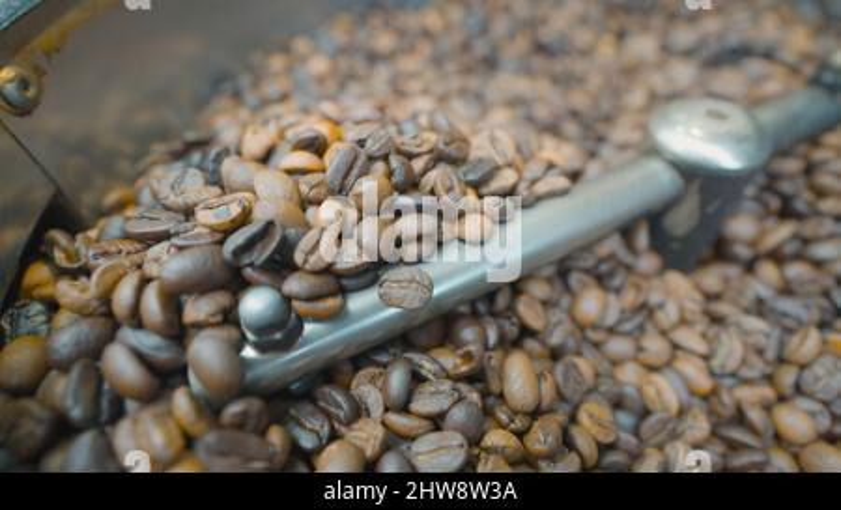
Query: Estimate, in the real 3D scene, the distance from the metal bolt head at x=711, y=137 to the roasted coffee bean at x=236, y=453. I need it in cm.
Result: 11.0
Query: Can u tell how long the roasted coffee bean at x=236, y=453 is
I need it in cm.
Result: 1.3
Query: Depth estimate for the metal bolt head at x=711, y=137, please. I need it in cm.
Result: 17.1
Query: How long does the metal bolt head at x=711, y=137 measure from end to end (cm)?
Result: 2.5
